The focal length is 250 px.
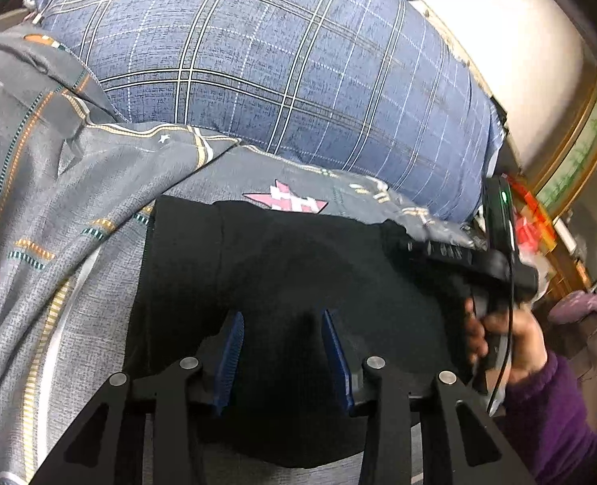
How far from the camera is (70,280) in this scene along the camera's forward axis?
0.099 meters

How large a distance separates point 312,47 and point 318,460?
458 mm

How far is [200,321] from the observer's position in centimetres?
11.3

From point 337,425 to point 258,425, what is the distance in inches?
1.76

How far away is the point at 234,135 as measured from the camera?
0.345 metres

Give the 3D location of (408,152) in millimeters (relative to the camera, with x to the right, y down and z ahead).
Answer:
(244, -197, 480)

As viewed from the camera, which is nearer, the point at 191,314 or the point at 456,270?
the point at 191,314

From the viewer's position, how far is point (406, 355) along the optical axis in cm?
16.2

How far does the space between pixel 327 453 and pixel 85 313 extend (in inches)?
6.42

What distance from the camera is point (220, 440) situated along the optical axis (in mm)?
86

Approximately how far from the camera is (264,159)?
328mm

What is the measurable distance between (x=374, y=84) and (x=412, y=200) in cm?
31.8

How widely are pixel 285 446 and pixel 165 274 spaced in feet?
0.363

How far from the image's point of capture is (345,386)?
0.232 feet

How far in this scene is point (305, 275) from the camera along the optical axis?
0.163 metres

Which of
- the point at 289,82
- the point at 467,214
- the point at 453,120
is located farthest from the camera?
the point at 467,214

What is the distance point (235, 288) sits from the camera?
135 mm

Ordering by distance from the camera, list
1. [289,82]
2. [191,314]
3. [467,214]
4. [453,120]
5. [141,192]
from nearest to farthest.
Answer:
[191,314], [141,192], [289,82], [453,120], [467,214]

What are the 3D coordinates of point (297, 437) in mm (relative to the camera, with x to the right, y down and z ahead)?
(1, 101, 99)

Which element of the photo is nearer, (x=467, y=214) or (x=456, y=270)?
(x=456, y=270)

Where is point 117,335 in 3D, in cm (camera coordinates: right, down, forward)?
(-10.7, 5.5, 11.0)

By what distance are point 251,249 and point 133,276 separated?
0.083 metres

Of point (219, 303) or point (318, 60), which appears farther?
point (318, 60)
